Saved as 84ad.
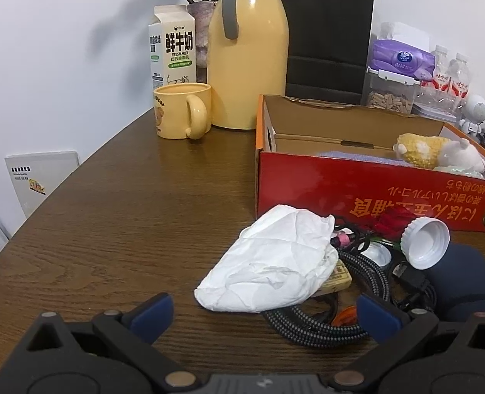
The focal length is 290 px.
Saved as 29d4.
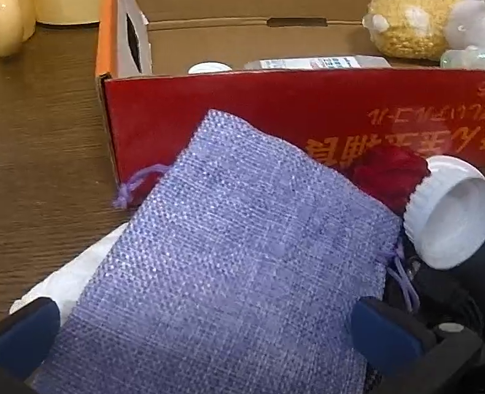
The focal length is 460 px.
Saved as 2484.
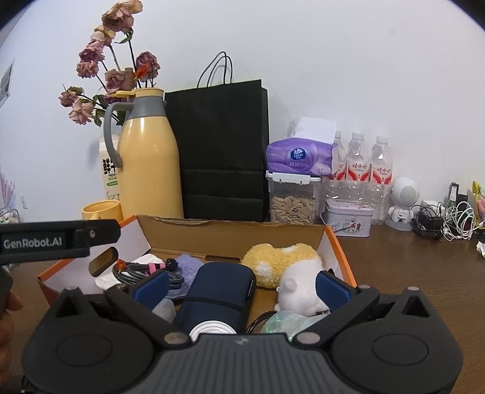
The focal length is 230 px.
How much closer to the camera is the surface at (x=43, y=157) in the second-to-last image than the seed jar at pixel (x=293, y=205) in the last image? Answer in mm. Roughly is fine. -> 215 mm.
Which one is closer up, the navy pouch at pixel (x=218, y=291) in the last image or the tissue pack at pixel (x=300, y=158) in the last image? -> The navy pouch.
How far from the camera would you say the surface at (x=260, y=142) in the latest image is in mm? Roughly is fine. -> 449 mm.
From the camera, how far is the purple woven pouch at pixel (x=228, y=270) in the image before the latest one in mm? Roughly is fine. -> 149 mm.
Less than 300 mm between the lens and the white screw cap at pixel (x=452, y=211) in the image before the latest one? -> Yes.
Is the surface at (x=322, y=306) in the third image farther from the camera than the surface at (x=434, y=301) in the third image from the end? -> Yes.
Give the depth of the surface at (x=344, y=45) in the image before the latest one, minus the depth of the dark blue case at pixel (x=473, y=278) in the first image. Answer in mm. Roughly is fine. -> 213 mm.
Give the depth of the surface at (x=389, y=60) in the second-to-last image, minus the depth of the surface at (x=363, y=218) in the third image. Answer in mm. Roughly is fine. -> -74 mm.
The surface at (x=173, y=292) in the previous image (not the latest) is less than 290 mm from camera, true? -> Yes.
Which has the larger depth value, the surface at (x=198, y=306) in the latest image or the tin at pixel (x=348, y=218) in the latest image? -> The tin at pixel (x=348, y=218) in the latest image.
